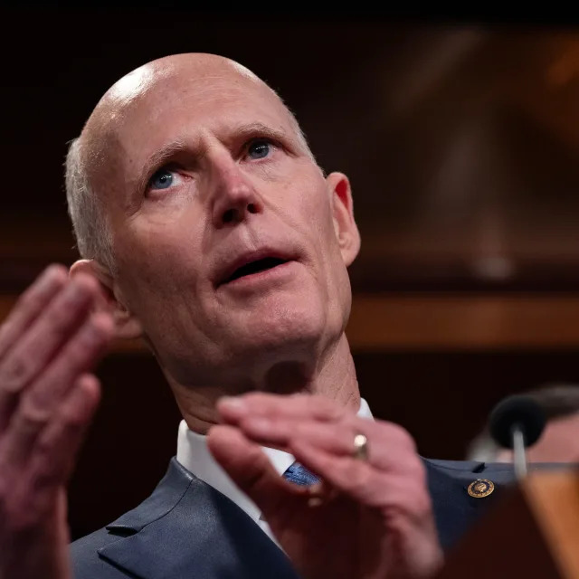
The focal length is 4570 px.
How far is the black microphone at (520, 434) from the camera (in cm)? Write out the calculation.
Opposite edges: (517, 394), (517, 479)
Physical size across the view: about 5.4 cm
Apparent size = 479 - 394 = 85 px
Distance = focal length * physical size / apparent size = 4570 * 5.4 / 85 = 290.3 cm
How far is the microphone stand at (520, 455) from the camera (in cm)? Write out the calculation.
Opposite edges: (516, 424), (521, 479)
Physical size across the view: about 3.4 cm
Apparent size = sqrt((521 - 516)^2 + (479 - 424)^2) = 55 px
Distance = focal length * physical size / apparent size = 4570 * 3.4 / 55 = 282.5 cm
